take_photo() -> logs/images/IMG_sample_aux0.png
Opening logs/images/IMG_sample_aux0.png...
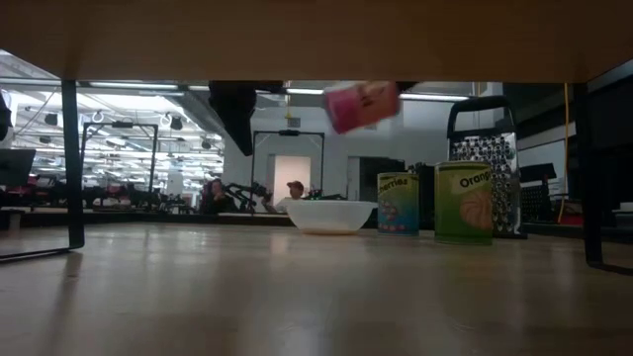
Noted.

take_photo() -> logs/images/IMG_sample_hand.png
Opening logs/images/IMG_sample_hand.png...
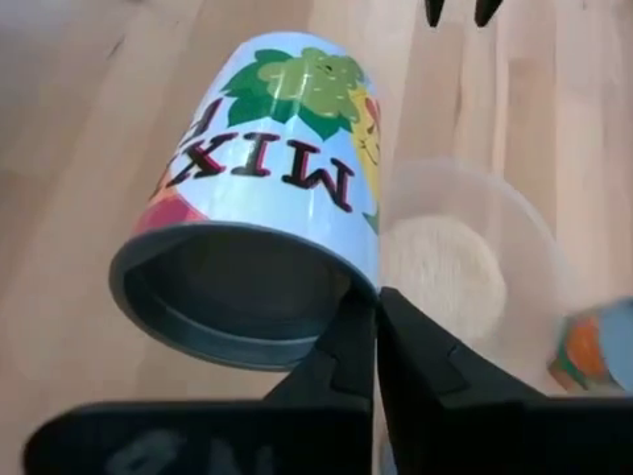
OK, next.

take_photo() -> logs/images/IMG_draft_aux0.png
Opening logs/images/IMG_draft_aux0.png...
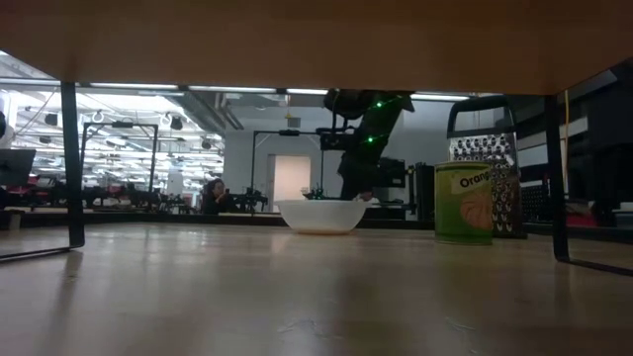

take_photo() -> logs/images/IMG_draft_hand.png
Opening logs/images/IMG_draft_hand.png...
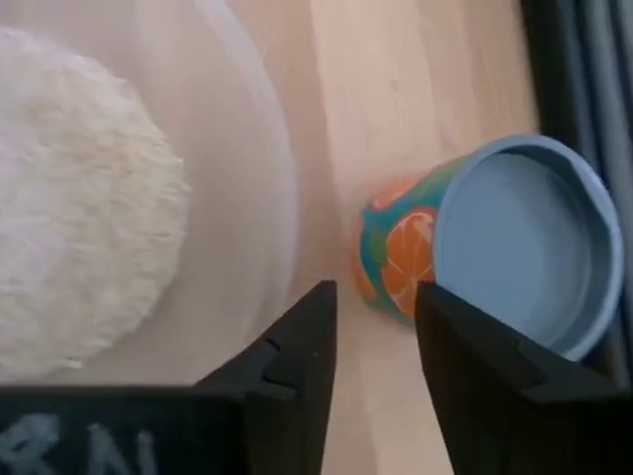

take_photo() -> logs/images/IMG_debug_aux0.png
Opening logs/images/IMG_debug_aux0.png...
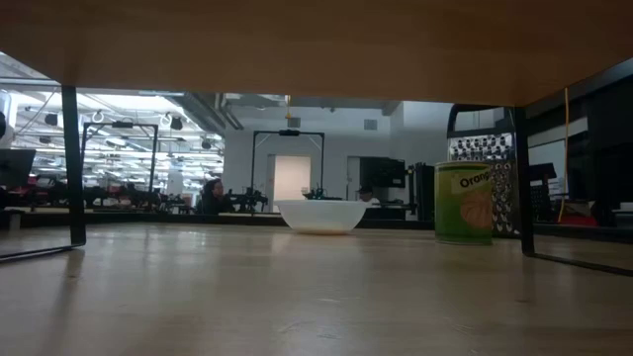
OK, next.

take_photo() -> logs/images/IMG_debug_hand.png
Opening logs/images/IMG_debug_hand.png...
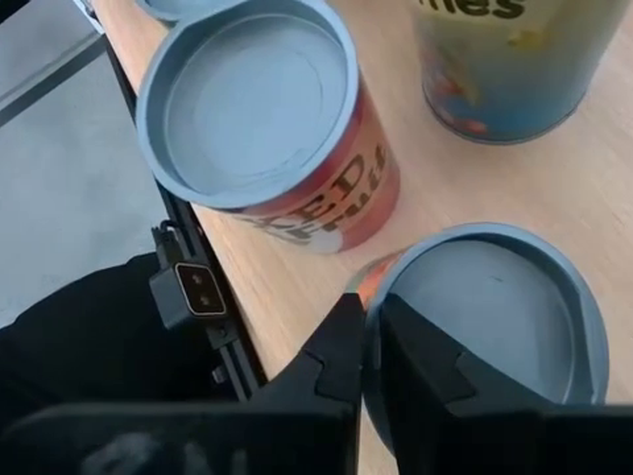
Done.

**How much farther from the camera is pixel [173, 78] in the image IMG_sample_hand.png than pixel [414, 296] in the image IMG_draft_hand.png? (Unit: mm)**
230 millimeters

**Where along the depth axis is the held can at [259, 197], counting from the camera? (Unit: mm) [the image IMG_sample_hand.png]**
96 millimeters

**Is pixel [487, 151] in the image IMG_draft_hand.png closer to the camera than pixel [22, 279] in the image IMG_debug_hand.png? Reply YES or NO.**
YES

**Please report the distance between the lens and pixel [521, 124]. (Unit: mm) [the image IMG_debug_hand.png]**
155 millimeters

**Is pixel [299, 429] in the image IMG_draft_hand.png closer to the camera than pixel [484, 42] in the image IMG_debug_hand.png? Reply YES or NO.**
YES

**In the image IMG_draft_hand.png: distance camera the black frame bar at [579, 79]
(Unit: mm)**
175 millimeters

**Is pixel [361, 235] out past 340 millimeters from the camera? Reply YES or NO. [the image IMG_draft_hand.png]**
NO

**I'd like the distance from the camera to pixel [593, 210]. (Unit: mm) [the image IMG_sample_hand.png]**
351 millimeters

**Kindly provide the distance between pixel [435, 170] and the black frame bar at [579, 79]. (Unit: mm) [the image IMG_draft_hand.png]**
102 millimeters

